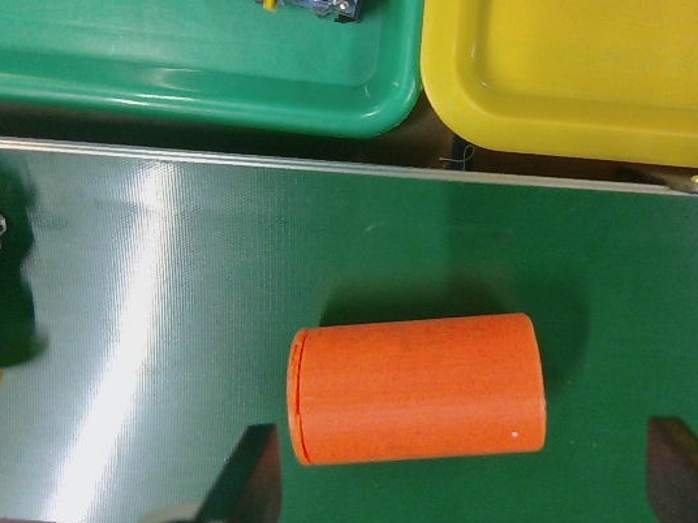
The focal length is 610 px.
1. Report the depth value at the orange cylinder. A rough figure will do. Write numbers in words.
Nineteen centimetres.
2. With depth held fixed, what translation aligns the gripper with the orange cylinder? A rough figure will do. Write numbers in words.
One centimetre to the left, then zero centimetres up.
